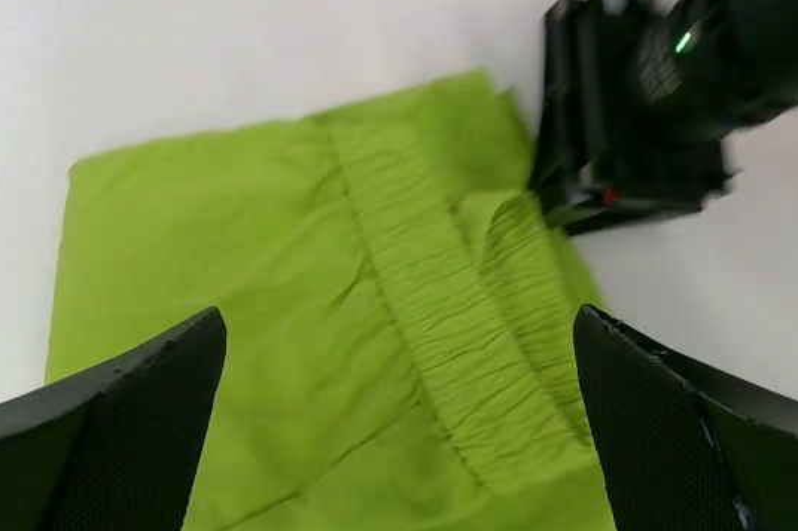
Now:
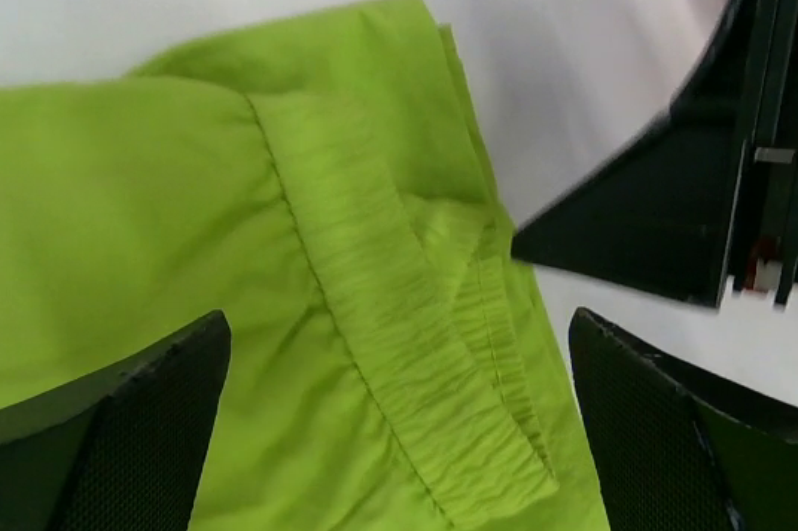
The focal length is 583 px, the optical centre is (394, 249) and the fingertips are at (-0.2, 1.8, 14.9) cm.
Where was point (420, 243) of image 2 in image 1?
[454, 217]
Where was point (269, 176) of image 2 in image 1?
[336, 177]
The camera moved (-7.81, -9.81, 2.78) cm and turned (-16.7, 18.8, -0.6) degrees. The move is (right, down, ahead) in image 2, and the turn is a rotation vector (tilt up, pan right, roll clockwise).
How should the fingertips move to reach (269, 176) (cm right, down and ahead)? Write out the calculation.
Same point in image 1: (336, 177)
Lens distortion: small
With the camera's turn undone = (336, 177) rotated by (16.7, -18.8, 0.6) degrees = (114, -28)
Disparity in y = -28 - 176 = -204 px
Pixels from centre = -28 - 249 = -277 px
Depth = (focal length * move down - pixels from centre * move ahead) / disparity = (583 * (-9.81) - (-277) * 2.78) / (-204) = (-5719.23 - (-770.06)) / (-204) = -4949.17 / (-204) = 24.3 cm
Right of the camera = (x - centre x) * depth / focal length = (269 - 394) * 24.3 / 583 = -5.2 cm
Down from the camera = (y - centre y) * depth / focal length = (176 - 249) * 24.3 / 583 = -3.0 cm
From the fingertips = (right, down, depth) - fingertips = (-5.2, -3.0, 24.3) - (-0.2, 1.8, 14.9) = (-5.0, -4.8, 9.4) cm
Between the fingers? no
